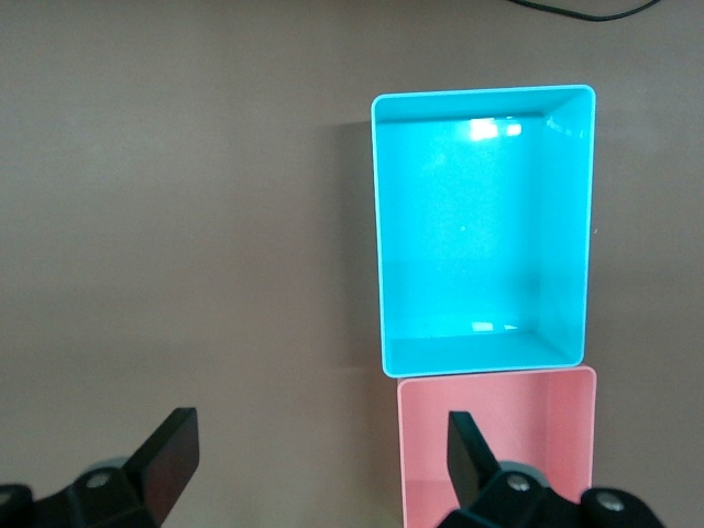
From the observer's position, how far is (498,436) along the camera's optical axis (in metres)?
0.621

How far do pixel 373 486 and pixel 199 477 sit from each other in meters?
0.258

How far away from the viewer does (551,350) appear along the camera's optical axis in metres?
0.539

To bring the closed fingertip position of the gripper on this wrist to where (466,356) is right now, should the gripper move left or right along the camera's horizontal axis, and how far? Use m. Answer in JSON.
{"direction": "right", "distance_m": 0.151}

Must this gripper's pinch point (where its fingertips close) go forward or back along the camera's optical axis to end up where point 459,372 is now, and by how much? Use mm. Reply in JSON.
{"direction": "forward", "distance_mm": 331}

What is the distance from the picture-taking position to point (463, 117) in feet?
1.792

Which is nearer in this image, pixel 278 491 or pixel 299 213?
pixel 299 213

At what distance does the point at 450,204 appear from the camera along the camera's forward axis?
566 millimetres

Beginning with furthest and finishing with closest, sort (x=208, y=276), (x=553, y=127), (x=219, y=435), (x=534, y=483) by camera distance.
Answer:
(x=219, y=435)
(x=208, y=276)
(x=553, y=127)
(x=534, y=483)

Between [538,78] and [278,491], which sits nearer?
[538,78]

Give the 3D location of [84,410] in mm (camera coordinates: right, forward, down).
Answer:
(-390, 607, 209)

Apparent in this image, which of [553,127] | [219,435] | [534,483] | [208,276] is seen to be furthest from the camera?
[219,435]

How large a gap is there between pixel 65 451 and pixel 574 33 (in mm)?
907

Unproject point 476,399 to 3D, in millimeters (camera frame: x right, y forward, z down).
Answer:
(176, 611, 193)

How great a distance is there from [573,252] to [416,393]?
0.283m

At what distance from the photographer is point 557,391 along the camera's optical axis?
0.593 meters

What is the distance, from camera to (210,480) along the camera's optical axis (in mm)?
627

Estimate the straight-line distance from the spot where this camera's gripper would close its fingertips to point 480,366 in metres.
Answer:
0.379

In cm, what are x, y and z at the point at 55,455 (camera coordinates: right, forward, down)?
(-43.8, 61.7, 27.8)

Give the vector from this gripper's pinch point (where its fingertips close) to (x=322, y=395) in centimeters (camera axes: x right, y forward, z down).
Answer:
(-3.5, 44.4, 12.6)

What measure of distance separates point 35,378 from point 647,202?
34.81 inches

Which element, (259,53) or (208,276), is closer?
(259,53)

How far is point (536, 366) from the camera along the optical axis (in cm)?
49.9

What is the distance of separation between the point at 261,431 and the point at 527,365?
1.244 ft

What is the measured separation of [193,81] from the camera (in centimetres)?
53.8

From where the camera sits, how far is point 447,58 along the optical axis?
1.767ft

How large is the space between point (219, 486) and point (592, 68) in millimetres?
778
